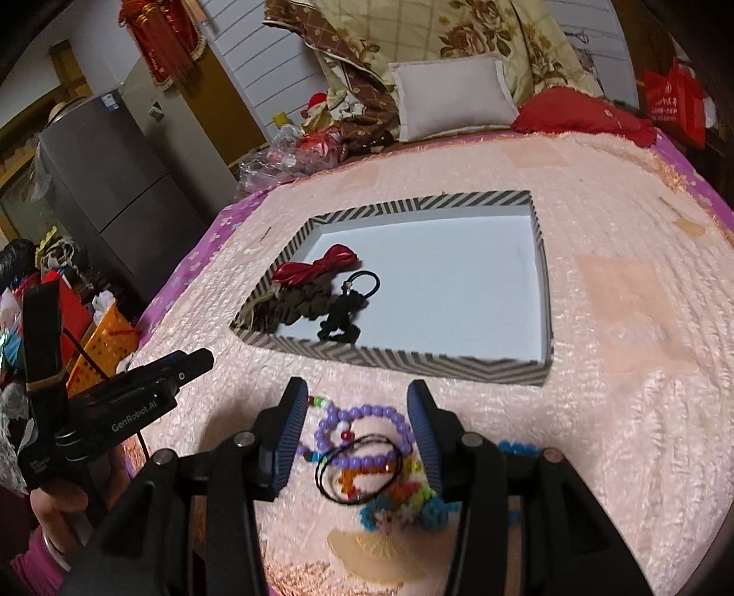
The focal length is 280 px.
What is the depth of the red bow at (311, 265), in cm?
34.8
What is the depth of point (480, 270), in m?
0.259
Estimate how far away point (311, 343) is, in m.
0.242
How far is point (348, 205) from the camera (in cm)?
50.0
